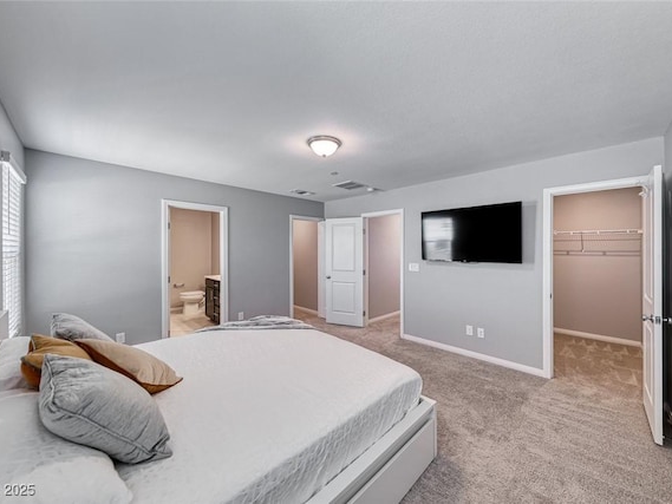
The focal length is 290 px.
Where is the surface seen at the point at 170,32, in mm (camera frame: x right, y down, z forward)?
(-757, -1010, 1358)

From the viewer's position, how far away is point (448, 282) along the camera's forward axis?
3.91 meters

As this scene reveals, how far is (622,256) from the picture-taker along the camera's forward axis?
4.03 m

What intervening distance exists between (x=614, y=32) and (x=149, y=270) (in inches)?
177

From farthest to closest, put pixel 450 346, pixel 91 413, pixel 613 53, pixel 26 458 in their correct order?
1. pixel 450 346
2. pixel 613 53
3. pixel 91 413
4. pixel 26 458

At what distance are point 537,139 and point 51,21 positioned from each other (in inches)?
130

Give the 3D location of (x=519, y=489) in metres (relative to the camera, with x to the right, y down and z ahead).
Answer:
(1.06, 1.38, 1.63)

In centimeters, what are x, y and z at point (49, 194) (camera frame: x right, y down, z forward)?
(-289, -58, 303)

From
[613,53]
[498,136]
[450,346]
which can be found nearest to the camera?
[613,53]

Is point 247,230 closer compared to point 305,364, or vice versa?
point 305,364

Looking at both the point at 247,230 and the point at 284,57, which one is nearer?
the point at 284,57

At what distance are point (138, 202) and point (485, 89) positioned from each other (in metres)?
3.81

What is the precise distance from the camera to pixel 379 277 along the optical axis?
5.73m

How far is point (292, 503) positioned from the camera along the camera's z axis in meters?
1.13

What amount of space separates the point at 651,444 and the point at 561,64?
259 cm

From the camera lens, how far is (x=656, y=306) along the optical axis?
1.93 m

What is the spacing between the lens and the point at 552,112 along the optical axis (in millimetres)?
2038

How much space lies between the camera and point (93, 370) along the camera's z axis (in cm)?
110

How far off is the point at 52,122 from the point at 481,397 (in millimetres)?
4267

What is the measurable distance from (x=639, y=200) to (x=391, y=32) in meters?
4.74

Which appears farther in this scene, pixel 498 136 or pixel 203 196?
pixel 203 196

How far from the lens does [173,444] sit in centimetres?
116

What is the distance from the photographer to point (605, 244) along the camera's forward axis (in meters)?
4.15
